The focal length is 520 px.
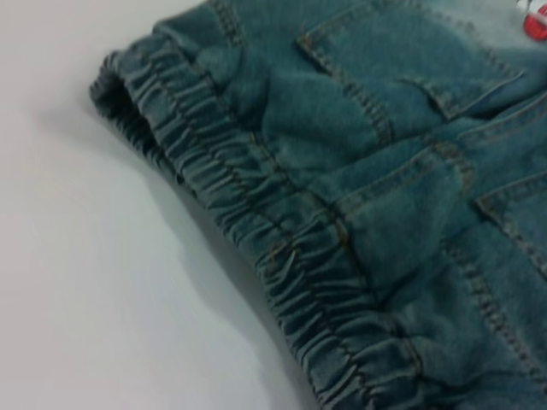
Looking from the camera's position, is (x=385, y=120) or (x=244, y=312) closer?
(x=244, y=312)

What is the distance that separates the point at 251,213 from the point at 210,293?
0.039m

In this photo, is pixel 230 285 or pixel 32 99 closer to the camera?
pixel 230 285

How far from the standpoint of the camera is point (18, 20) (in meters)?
0.296

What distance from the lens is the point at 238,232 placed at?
0.226 meters

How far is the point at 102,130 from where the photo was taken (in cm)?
26.2

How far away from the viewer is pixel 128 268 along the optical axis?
22.1cm

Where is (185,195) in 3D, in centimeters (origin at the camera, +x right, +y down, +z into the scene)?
(-3.9, -0.6, 24.9)

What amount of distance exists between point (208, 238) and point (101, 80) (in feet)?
0.305

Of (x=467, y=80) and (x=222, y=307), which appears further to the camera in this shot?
(x=467, y=80)

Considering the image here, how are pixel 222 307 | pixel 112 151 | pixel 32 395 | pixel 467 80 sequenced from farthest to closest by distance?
pixel 467 80 → pixel 112 151 → pixel 222 307 → pixel 32 395

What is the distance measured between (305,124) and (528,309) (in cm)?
13.2

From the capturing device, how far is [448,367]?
8.34 inches

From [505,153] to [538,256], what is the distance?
0.061 m

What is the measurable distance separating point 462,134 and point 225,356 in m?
0.171

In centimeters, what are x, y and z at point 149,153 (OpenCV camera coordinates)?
(-5.7, -2.7, 25.4)

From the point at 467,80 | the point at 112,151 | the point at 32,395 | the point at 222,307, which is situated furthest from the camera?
the point at 467,80

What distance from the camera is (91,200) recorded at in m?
0.237

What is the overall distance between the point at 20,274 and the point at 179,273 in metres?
0.063

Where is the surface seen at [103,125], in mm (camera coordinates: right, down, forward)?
(-82, -42, 263)

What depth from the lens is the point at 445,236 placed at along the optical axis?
9.73 inches

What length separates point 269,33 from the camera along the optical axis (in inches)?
11.68

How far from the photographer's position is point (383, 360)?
205 mm
